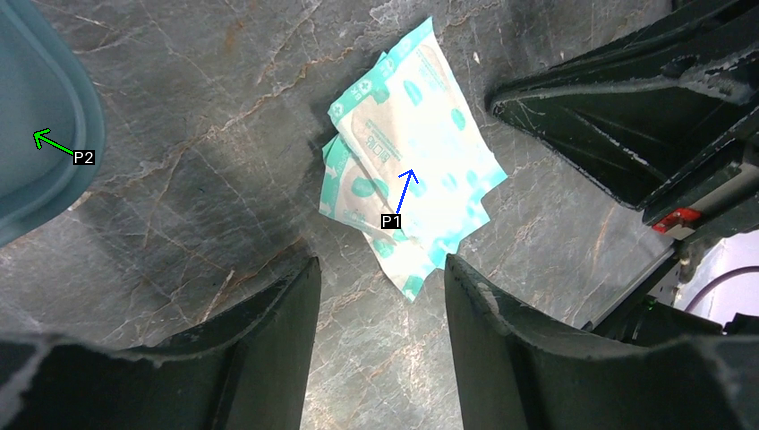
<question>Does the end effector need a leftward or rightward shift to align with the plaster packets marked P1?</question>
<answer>right</answer>
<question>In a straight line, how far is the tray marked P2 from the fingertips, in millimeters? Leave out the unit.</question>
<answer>108</answer>
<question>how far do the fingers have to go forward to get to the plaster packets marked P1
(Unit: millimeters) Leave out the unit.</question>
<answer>38</answer>
